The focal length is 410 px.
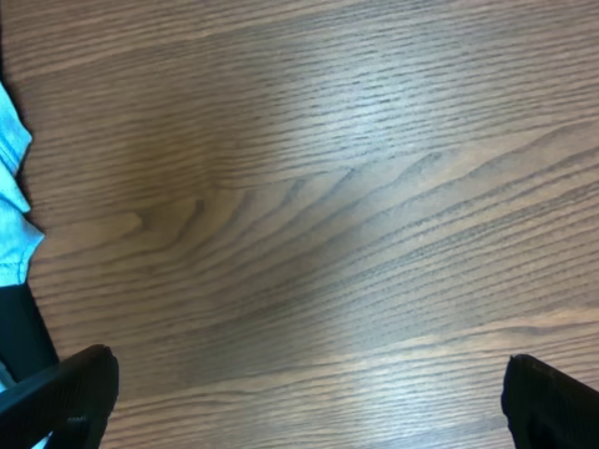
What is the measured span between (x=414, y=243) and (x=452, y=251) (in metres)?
0.025

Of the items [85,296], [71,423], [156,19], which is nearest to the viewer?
[71,423]

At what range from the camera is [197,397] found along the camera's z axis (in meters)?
0.273

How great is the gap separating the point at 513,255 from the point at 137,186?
0.238 m

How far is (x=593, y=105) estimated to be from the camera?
23.7cm

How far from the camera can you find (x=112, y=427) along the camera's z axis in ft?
0.907

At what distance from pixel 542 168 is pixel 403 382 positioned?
0.541 feet

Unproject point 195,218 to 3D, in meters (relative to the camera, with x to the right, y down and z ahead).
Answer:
(-0.063, -0.003, 0.249)

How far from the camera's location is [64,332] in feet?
0.862

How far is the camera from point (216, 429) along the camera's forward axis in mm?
278

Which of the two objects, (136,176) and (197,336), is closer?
(136,176)

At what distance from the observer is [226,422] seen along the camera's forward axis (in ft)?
0.908

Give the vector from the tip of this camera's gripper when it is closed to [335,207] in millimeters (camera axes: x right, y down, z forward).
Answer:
(20, -44, 153)

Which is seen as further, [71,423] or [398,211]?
[398,211]

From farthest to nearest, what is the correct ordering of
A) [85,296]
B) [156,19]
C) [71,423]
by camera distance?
[85,296] → [156,19] → [71,423]

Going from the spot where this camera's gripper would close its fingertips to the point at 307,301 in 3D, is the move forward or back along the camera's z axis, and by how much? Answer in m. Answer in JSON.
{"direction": "forward", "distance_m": 0.165}

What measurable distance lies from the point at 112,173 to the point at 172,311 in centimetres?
9.2

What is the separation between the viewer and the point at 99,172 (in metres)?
0.243

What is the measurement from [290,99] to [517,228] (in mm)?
163

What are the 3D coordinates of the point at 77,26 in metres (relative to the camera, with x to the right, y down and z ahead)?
(-0.123, -0.110, 0.228)

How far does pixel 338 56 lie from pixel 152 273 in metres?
0.172

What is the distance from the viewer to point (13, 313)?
253 mm

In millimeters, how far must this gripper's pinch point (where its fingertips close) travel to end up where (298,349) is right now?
178

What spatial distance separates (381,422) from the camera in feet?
0.913

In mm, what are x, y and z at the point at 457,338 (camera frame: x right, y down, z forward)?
(106, 76, 266)

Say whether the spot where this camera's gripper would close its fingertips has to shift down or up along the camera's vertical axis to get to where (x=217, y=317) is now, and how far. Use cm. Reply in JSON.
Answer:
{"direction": "down", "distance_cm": 2.6}

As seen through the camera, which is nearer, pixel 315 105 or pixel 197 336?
pixel 315 105
